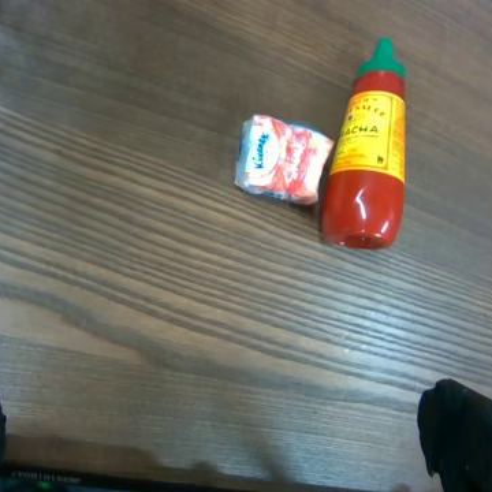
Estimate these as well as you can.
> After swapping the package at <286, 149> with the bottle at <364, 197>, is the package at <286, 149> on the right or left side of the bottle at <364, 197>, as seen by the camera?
right
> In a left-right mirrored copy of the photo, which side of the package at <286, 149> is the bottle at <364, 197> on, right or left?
left
